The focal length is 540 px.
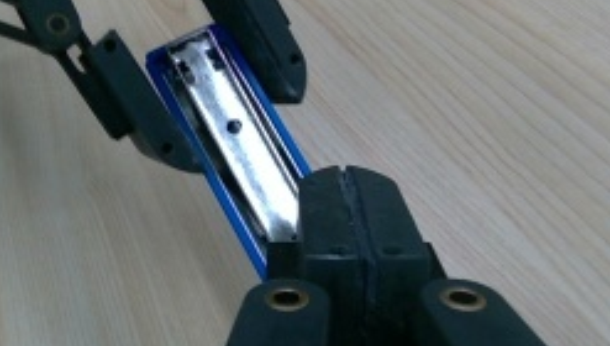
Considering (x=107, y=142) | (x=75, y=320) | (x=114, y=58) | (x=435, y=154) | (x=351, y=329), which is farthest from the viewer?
(x=107, y=142)

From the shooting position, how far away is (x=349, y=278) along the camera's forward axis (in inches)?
2.96

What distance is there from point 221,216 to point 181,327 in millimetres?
45

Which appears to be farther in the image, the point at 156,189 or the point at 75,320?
the point at 156,189

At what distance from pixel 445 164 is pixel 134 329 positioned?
5.03 inches

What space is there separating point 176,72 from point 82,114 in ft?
0.447

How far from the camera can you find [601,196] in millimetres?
190

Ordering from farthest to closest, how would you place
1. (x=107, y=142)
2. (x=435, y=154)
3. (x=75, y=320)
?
(x=107, y=142) > (x=435, y=154) > (x=75, y=320)

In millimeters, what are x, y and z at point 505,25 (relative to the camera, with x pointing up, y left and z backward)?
(70, -95, -256)

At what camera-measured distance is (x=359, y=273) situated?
7.5 centimetres

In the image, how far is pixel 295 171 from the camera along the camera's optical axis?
132 millimetres

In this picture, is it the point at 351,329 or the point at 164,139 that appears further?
the point at 164,139

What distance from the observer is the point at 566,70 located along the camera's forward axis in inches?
9.15

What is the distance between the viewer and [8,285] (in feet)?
0.644

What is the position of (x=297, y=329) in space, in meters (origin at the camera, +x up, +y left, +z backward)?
(-0.018, 0.001, -0.063)

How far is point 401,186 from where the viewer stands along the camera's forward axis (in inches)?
8.02

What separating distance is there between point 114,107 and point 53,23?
0.076 feet

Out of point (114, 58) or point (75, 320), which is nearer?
point (114, 58)

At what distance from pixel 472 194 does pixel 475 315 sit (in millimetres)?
137

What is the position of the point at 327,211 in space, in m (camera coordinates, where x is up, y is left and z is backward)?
(-0.006, -0.004, -0.087)

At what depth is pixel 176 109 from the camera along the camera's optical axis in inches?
5.32

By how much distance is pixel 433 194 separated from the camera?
0.655 feet
